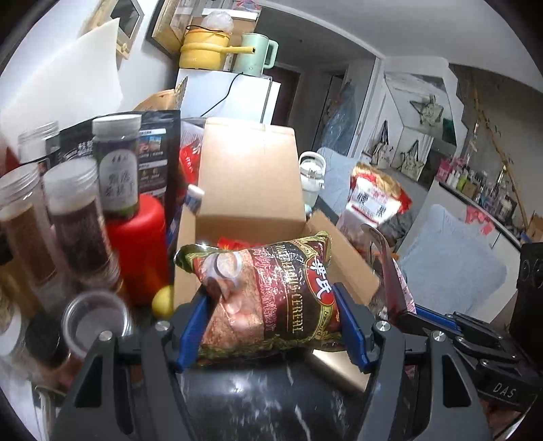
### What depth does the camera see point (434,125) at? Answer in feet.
5.9 ft

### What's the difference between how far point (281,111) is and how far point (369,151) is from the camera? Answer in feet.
5.1 ft

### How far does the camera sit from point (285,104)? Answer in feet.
11.2 ft

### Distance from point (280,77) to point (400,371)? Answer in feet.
13.6 ft

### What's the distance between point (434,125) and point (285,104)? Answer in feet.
8.6 ft

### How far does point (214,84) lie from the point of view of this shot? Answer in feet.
2.5 ft

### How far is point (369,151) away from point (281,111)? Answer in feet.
7.4 ft

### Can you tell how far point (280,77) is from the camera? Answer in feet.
10.1 ft

